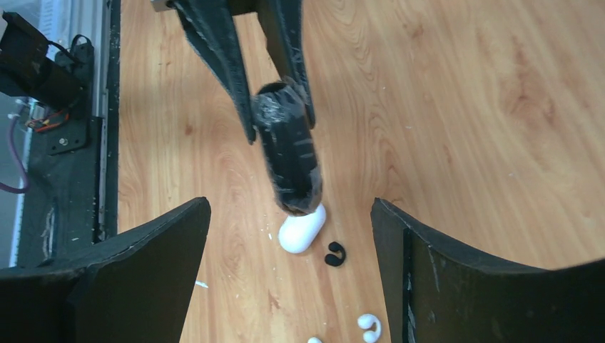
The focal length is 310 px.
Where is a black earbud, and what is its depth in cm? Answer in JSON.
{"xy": [332, 260], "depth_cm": 34.6}
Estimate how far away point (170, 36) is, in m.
0.507
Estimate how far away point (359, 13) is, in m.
0.451
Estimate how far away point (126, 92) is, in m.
0.489
